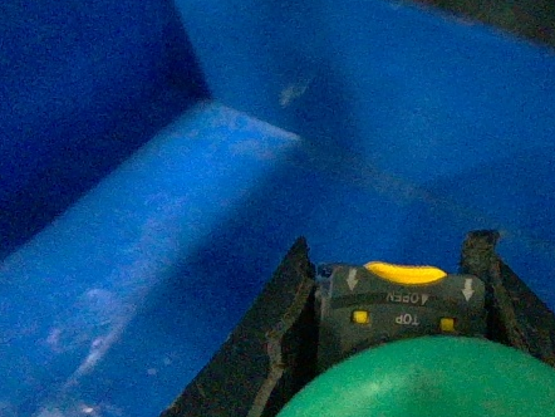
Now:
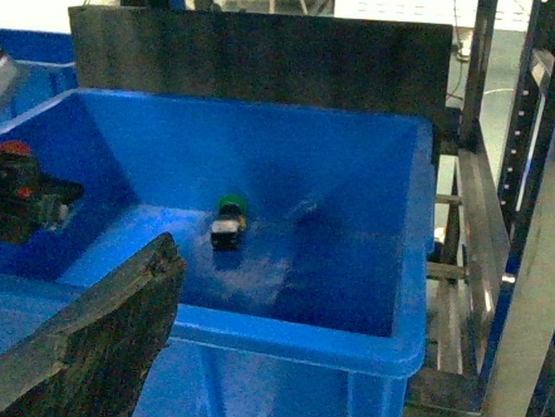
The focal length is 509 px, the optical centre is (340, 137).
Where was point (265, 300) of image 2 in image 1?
hidden
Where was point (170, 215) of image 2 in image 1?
[245, 128]
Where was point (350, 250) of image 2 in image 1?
hidden
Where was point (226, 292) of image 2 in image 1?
hidden
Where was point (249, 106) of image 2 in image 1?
[391, 4]
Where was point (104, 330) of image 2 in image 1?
on the gripper
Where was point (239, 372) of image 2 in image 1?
out of view
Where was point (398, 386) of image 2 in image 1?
out of view
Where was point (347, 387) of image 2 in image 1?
out of view
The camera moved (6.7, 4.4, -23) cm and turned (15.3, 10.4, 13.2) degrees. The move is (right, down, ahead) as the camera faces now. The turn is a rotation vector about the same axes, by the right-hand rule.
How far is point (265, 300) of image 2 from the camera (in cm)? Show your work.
Same point in image 1: hidden, so can't triangulate
Estimated depth ~ 55.6 cm
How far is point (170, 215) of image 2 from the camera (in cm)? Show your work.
Same point in image 1: (245, 128)
Lens distortion: small
Without the rotation = (245, 128) rotated by (-15.3, -10.4, -13.2) degrees = (157, 305)
Parallax in y = 305 - 215 = 90 px
Pixels from centre = 305 - 137 = 168 px
Depth = (focal length * move down - pixels from centre * move ahead) / parallax = (509 * 4.4 - 168 * (-23)) / 90 = (2239.6 - (-3864)) / 90 = 6103.6 / 90 = 67.8 cm
